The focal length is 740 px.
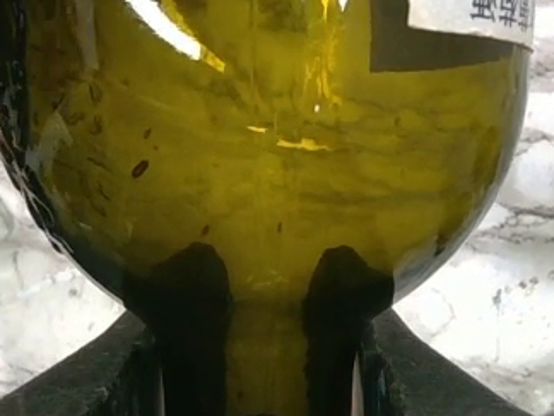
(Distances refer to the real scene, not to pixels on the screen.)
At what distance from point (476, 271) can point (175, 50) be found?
15.40 inches

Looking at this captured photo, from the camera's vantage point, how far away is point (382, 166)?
0.291ft

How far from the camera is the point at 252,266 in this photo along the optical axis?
93mm

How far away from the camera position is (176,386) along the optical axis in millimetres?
106

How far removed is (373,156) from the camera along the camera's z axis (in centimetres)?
8.8

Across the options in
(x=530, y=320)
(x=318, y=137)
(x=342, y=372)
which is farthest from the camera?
(x=530, y=320)

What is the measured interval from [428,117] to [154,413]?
0.06 meters

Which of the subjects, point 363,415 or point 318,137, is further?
point 363,415

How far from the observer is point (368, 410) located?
10.0 centimetres

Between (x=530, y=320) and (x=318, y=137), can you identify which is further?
(x=530, y=320)

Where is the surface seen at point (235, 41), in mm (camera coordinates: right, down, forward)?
(-5, -19, 83)

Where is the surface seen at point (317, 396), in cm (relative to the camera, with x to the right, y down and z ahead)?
(0.6, 2.6, 10.4)

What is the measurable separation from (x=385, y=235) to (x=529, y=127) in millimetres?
402

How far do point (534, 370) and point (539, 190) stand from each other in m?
0.11

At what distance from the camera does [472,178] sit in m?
0.09

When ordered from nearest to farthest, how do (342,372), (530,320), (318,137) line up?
1. (318,137)
2. (342,372)
3. (530,320)

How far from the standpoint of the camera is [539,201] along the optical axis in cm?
45.2

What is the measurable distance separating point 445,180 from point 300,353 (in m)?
0.03

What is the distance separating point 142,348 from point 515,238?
1.247ft

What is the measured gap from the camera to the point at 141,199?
0.09 meters

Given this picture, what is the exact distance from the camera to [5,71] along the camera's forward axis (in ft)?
0.32

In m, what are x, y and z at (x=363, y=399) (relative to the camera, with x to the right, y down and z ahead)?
(0.013, 0.028, 0.110)
